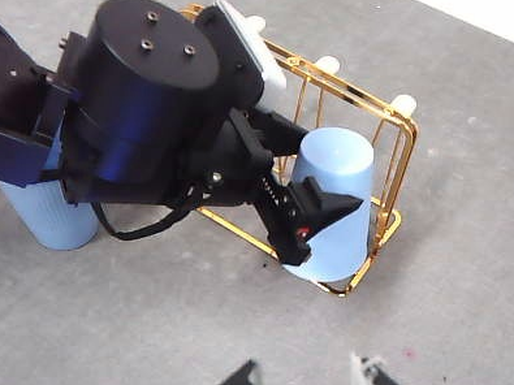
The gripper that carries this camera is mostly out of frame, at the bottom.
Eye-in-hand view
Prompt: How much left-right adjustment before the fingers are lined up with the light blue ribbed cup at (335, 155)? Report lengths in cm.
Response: 1.3 centimetres to the right.

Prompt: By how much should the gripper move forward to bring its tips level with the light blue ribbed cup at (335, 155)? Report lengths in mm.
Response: 282 millimetres.

